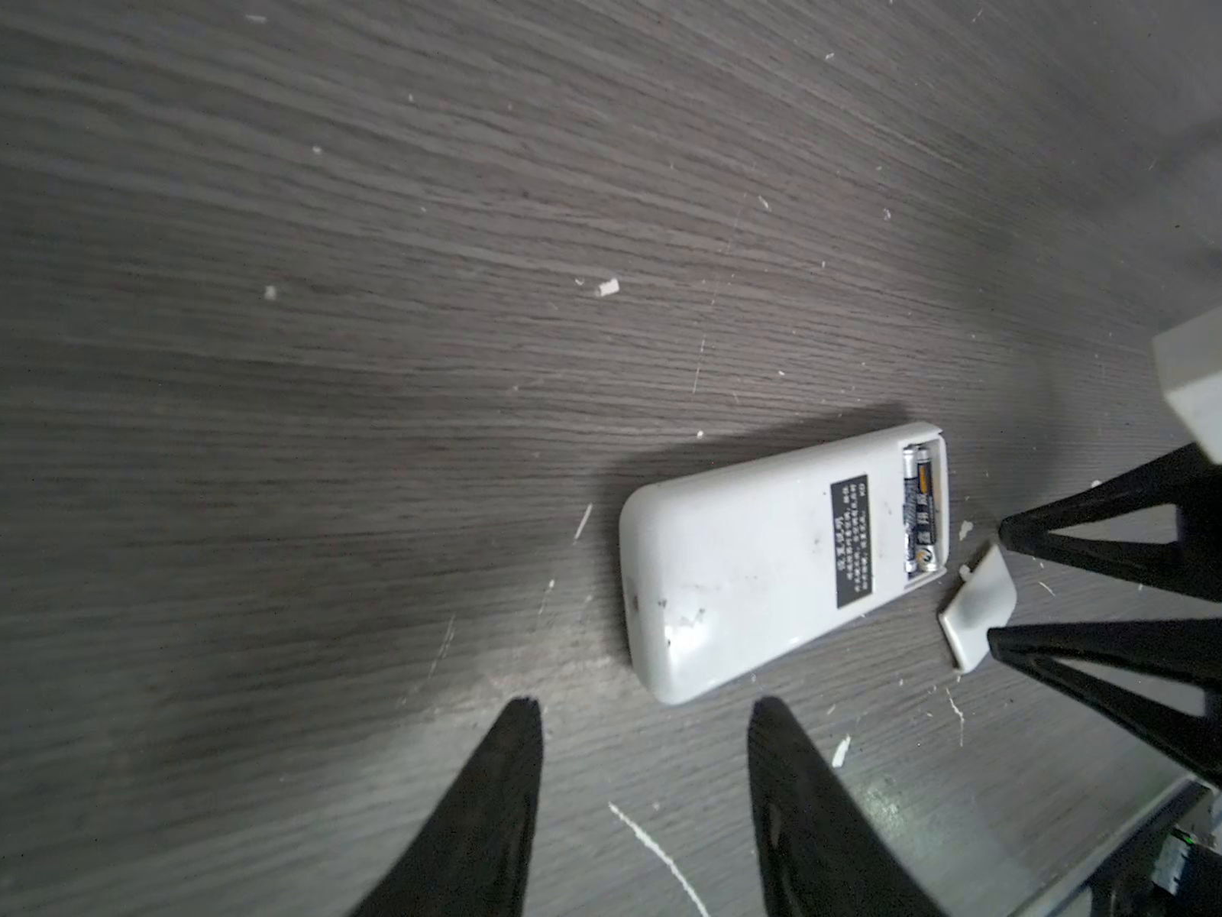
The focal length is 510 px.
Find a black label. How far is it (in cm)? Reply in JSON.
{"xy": [848, 491], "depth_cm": 15.6}
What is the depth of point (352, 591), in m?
0.107
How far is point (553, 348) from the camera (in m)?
0.127
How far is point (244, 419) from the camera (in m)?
0.097
